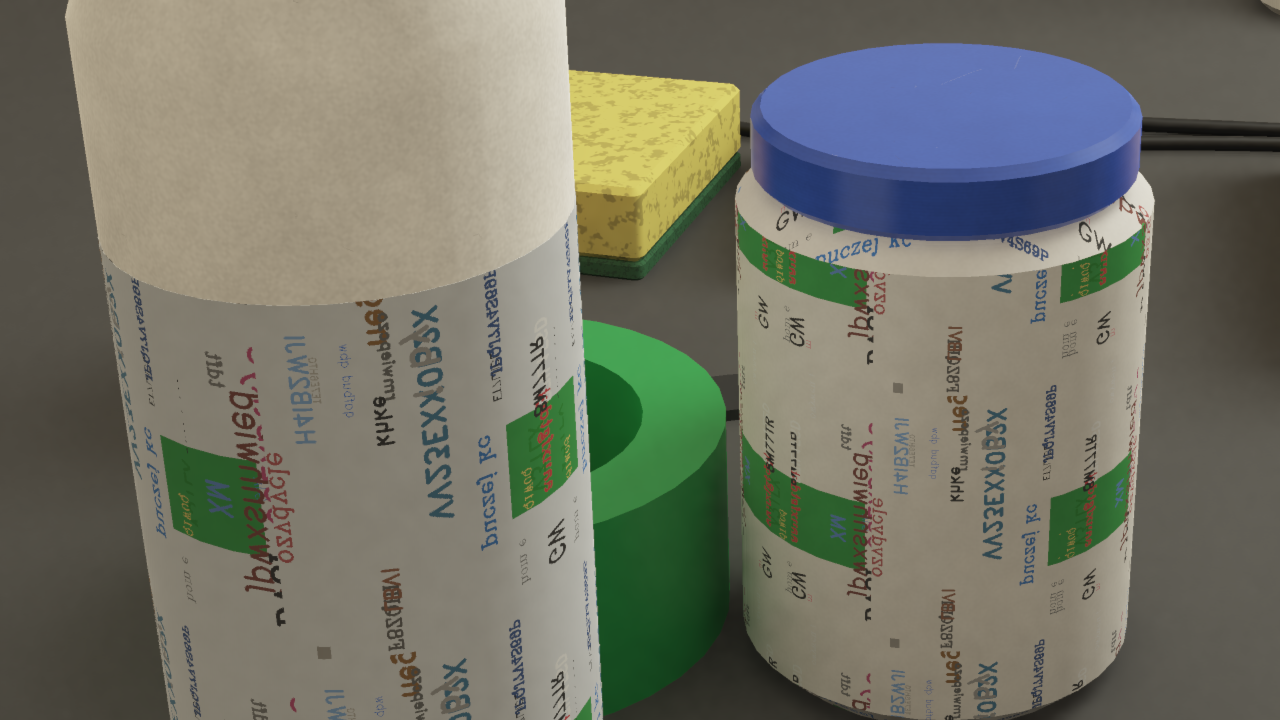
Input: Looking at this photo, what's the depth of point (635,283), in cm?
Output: 70.8 cm
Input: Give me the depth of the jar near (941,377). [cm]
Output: 45.0 cm
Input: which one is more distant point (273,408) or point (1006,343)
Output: point (1006,343)
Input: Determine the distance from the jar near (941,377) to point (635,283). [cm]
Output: 26.6 cm
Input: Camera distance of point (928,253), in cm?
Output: 44.3 cm
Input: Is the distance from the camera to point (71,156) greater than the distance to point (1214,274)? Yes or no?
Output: yes
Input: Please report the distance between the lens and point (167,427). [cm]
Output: 35.7 cm
